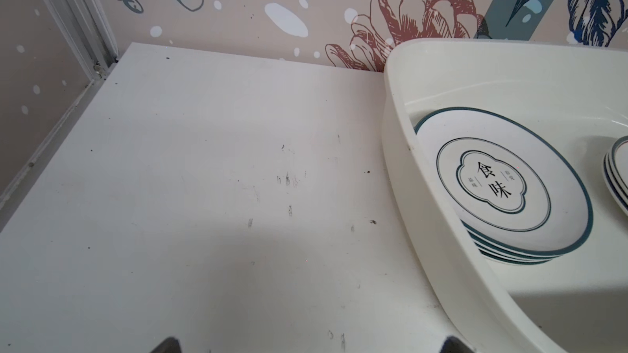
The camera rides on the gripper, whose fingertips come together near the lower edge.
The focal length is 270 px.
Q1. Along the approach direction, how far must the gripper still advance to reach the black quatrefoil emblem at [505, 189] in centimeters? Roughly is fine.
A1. 19 centimeters.

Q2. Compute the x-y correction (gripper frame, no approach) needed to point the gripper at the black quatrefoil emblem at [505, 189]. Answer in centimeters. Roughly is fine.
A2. 21 centimeters to the right, 3 centimeters down.

